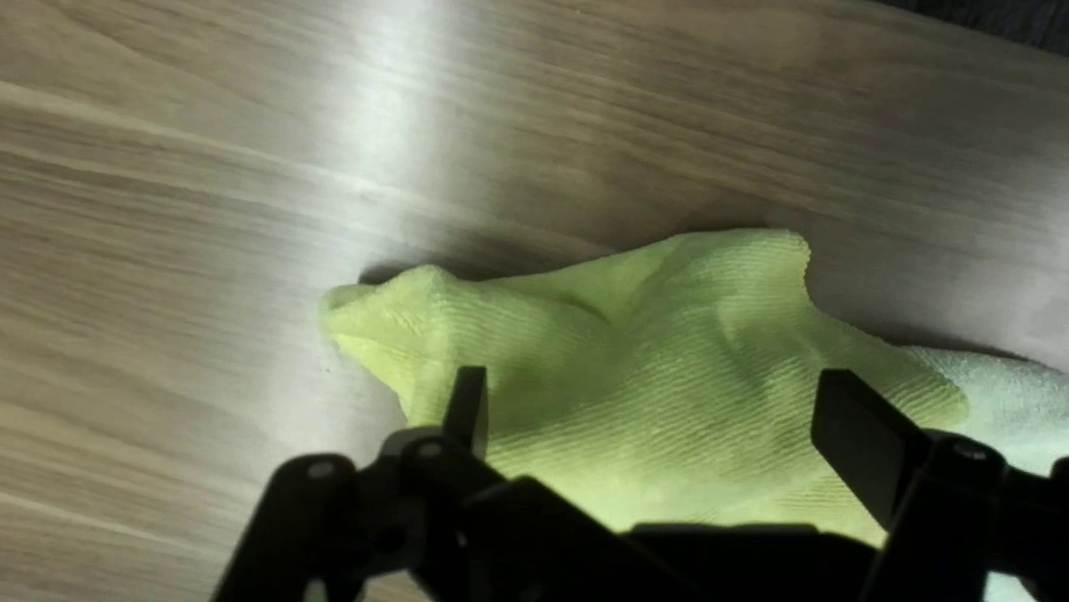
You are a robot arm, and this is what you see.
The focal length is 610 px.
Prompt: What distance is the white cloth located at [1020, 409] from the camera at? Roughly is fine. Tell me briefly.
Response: 22 cm from the camera.

